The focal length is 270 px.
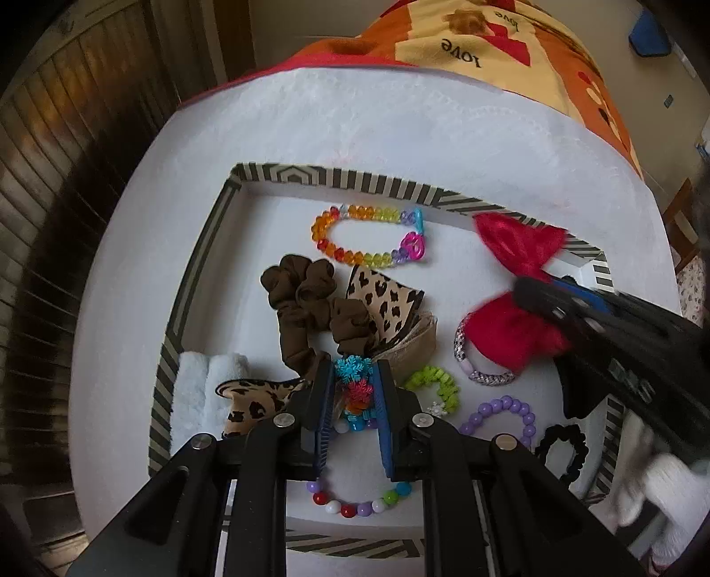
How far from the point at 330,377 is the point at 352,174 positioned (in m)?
0.132

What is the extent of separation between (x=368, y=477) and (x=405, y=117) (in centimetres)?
27.6

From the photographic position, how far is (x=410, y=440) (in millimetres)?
76

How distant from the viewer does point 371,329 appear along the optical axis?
0.158 meters

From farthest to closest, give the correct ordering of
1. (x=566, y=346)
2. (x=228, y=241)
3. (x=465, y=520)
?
(x=228, y=241)
(x=566, y=346)
(x=465, y=520)

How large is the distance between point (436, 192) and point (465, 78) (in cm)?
17.0

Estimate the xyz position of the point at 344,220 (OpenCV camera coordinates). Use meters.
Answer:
(-0.008, -0.057, 0.195)

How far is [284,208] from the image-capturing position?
19.3 centimetres

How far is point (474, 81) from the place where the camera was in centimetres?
20.0

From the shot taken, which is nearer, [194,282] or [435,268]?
[194,282]

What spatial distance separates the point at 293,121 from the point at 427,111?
12.1cm

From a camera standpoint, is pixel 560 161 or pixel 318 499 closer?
pixel 318 499

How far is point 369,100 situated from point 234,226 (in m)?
0.161

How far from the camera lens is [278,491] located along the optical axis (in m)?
0.054

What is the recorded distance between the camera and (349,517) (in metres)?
0.122

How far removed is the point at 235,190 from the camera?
0.172m

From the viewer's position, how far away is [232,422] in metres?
0.101

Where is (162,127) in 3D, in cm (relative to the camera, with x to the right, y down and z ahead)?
(-31.4, -27.7, 29.4)

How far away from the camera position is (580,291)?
4.62 inches

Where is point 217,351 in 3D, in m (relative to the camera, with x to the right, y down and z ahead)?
(-0.088, 0.034, 0.155)

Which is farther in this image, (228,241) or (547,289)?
(228,241)

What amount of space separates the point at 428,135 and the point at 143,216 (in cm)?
26.1

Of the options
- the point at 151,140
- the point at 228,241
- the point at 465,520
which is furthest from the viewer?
the point at 151,140
